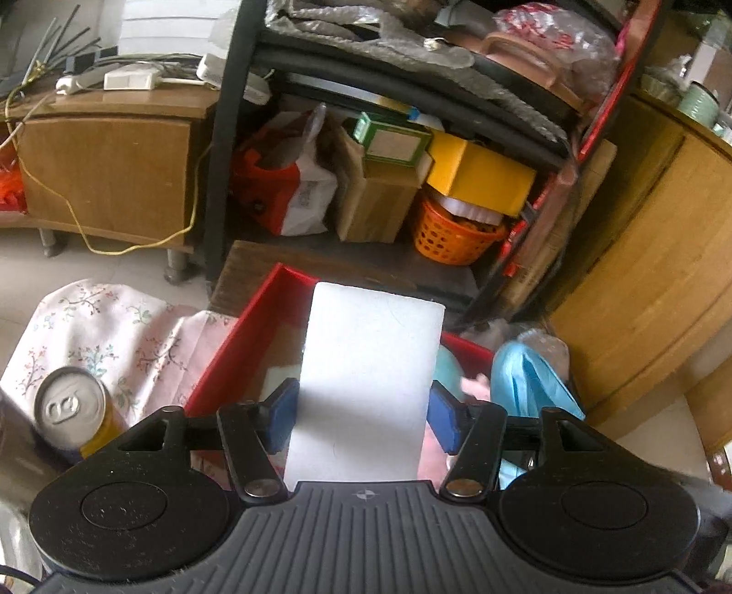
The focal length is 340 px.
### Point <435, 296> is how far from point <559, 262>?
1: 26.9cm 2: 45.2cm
1

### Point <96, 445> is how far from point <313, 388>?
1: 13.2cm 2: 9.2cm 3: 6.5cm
1

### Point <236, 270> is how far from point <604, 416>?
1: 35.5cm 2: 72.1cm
2

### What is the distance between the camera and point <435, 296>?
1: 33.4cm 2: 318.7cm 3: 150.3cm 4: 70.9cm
4

